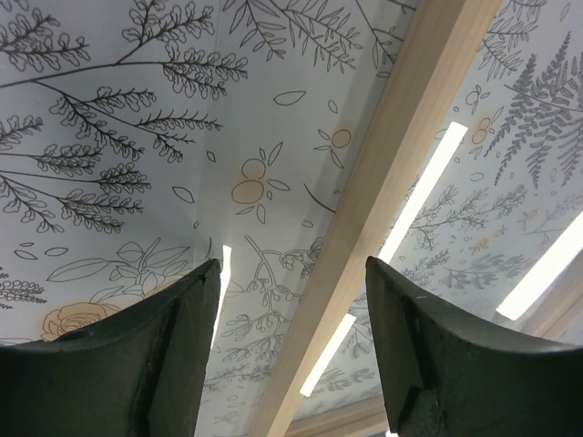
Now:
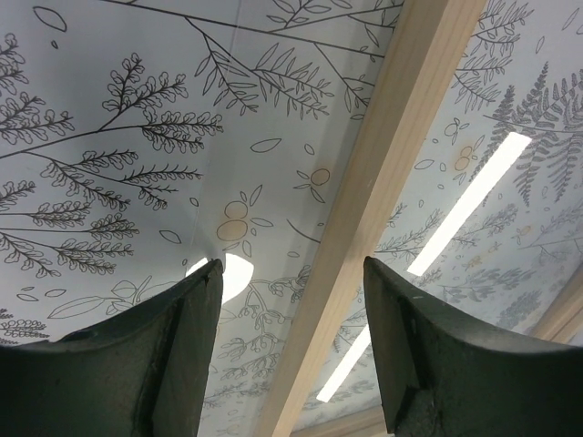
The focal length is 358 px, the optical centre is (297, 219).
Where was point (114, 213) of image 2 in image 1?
[126, 162]
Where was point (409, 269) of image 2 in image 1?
[419, 249]
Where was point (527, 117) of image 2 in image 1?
[545, 91]
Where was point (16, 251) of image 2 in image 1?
[17, 199]
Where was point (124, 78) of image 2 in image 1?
[148, 4]
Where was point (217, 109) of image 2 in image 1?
[243, 51]
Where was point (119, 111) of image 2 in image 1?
[140, 43]
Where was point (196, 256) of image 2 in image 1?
[208, 220]
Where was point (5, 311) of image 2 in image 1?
[1, 270]
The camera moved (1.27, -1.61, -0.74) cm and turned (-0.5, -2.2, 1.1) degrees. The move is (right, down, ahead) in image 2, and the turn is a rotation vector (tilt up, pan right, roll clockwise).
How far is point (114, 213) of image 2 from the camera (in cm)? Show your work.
In image 1: (126, 162)
Lens distortion: small
Corrected for the turn = (126, 162) rotated by (0.5, 2.2, -1.1) degrees = (141, 163)
Shift in y = 163 - 213 = -50 px
Pixels from centre = 163 - 219 = -56 px
Depth = (focal length * move down - pixels from centre * move ahead) / shift = (358 * (-1.61) - (-56) * (-0.74)) / (-50) = (-576.38 - 41.44) / (-50) = -617.82 / (-50) = 12.4 cm
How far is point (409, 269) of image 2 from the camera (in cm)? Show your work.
In image 1: (419, 249)
Lens distortion: small
Corrected for the turn = (419, 249) rotated by (0.5, 2.2, -1.1) degrees = (435, 244)
Shift in x = 435 - 409 = 26 px
Pixels from centre = 435 - 297 = 138 px
Depth = (focal length * move right - pixels from centre * move ahead) / shift = (358 * 1.27 - 138 * (-0.74)) / 26 = (454.66 - (-102.12)) / 26 = 556.78 / 26 = 21.4 cm
